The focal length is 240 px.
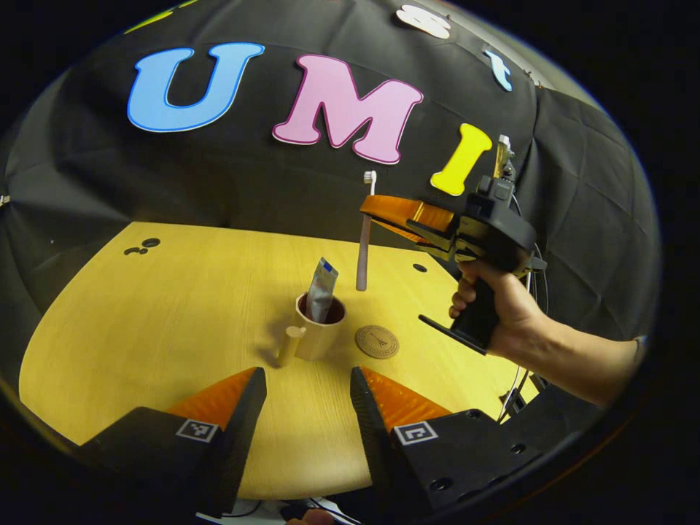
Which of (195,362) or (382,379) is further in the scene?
(195,362)

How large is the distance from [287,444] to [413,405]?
0.778 feet

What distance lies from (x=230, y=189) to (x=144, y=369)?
1.723 ft

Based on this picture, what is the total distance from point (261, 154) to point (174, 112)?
26.9cm

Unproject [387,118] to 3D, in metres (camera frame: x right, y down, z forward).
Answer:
(0.119, -0.435, 0.511)

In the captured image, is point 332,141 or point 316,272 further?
point 332,141

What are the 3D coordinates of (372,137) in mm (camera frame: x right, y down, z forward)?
(73, -376, 541)

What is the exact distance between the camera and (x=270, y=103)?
408 millimetres

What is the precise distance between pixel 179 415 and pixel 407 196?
0.757 metres

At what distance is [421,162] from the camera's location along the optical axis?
62.3 centimetres

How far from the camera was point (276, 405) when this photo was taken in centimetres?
25.4

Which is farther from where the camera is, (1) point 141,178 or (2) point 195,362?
(1) point 141,178

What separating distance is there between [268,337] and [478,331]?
318 mm

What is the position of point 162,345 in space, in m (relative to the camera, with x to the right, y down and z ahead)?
(-0.289, 0.150, 0.257)

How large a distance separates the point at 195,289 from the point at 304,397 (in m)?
0.315

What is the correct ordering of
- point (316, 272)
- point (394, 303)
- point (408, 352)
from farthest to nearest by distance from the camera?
1. point (394, 303)
2. point (408, 352)
3. point (316, 272)

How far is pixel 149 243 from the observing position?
44.9 centimetres

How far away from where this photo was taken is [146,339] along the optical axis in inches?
9.83

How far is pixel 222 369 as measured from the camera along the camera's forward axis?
27.3 cm

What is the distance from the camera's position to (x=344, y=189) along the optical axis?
0.631m

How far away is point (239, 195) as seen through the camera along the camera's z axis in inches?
22.00

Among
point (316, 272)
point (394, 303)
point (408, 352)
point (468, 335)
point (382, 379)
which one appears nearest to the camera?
point (382, 379)

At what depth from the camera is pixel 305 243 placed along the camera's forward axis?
27.18 inches
